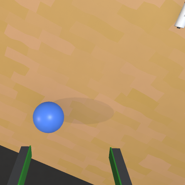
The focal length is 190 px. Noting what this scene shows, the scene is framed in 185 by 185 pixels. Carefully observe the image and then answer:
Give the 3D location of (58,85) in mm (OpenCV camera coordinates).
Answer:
(-48, -10, 257)

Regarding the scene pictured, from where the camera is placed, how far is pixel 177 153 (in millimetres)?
317

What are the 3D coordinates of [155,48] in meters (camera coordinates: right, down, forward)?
(0.076, -0.054, 0.244)

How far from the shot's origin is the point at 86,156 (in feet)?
1.026

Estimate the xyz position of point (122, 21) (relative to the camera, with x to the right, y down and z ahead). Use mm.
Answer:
(35, -84, 228)

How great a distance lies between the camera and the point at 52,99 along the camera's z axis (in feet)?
0.870

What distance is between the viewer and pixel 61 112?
246 millimetres

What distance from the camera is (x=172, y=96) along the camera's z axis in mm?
274

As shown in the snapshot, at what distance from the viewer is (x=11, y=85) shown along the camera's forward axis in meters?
0.252

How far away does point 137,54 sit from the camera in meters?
0.246

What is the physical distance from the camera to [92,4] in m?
0.218

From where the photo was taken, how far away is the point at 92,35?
23.2cm
